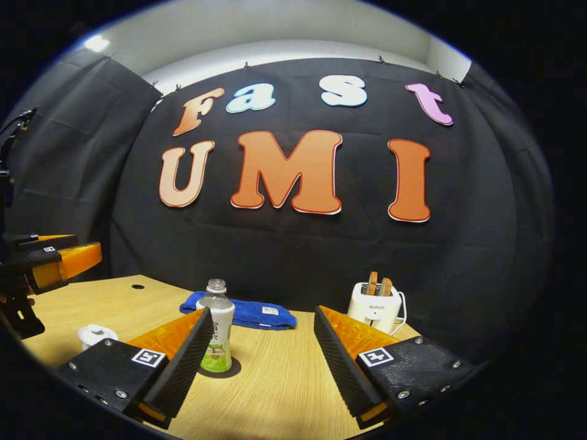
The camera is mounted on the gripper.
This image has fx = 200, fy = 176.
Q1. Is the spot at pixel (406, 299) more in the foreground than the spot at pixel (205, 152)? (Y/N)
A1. Y

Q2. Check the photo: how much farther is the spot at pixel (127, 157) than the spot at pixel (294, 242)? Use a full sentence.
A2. In this image, the spot at pixel (127, 157) is behind the spot at pixel (294, 242) by roughly 9.9 in.

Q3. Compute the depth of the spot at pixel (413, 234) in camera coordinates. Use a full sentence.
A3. The spot at pixel (413, 234) has a depth from the camera of 19.2 in.

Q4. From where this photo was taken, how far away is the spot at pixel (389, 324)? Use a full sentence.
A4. The distance from the camera to the spot at pixel (389, 324) is 13.0 in.

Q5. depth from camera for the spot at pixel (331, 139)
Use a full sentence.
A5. From the viewpoint of this photo, the spot at pixel (331, 139) is 22.5 in away.

